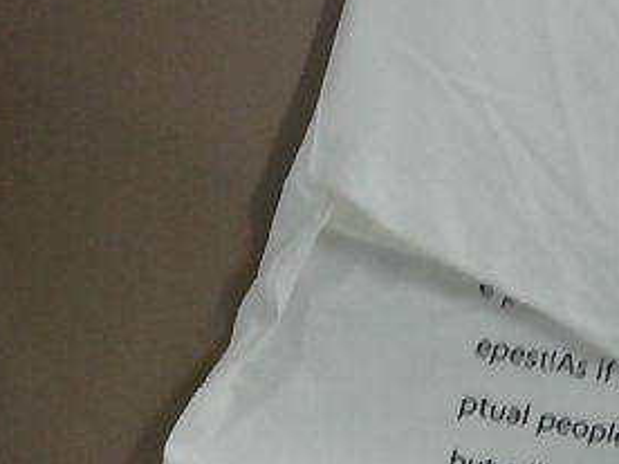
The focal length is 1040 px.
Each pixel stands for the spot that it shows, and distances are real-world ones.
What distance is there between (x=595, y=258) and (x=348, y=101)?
105mm

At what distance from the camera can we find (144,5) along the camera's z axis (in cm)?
35.9

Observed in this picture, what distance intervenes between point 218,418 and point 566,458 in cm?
12.3

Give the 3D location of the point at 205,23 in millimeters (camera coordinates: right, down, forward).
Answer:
(-36, -72, 363)

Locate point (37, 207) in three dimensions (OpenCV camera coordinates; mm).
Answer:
(-92, -8, 355)

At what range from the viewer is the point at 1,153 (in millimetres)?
352

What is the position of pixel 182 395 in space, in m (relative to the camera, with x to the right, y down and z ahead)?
(-0.045, 0.058, 0.367)

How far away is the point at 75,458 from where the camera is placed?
361 millimetres

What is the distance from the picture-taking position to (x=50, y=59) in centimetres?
35.4

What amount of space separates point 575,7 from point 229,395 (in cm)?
18.2

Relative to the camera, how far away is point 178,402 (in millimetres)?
367

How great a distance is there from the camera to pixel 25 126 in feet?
1.16

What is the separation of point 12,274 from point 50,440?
5.9 cm

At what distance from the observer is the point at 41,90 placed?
0.35 meters

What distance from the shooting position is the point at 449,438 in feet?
1.18

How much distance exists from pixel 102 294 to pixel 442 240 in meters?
0.12

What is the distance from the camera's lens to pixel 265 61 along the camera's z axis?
367mm

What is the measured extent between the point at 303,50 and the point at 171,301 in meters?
0.10
